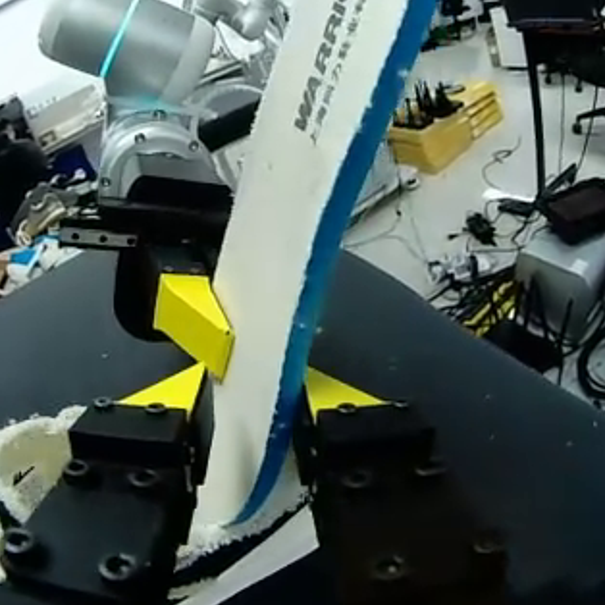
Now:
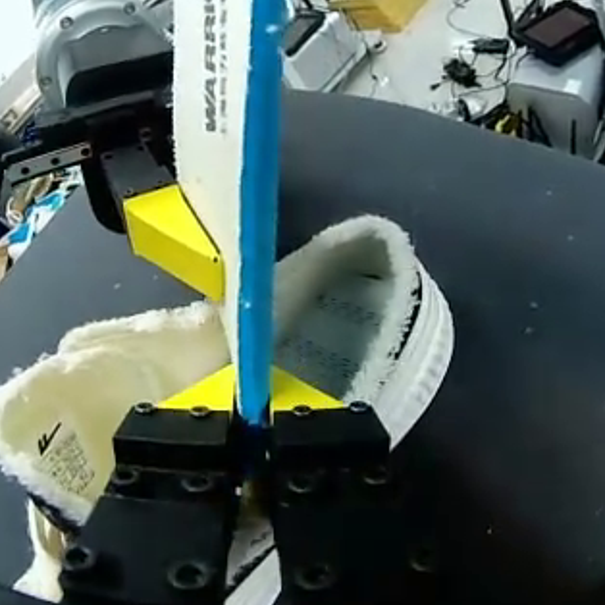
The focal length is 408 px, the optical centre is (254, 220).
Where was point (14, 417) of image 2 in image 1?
[14, 458]
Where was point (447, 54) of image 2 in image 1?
[474, 207]
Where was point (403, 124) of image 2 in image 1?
[390, 300]
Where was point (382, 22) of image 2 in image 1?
[421, 160]
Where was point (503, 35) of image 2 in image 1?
[531, 199]
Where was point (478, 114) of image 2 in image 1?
[486, 272]
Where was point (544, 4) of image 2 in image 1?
[576, 176]
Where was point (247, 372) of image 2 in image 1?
moved
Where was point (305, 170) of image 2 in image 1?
hidden
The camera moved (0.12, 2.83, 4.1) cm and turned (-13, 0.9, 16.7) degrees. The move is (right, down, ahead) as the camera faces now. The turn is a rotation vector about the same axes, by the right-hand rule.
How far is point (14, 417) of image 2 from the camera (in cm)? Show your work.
Match in image 1: (14, 458)
Lens distortion: too large to triangulate
Estimated depth: about 8.9 cm
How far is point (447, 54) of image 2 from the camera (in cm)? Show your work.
Match in image 1: (474, 207)
Lens distortion: too large to triangulate
Estimated depth: about 153.1 cm
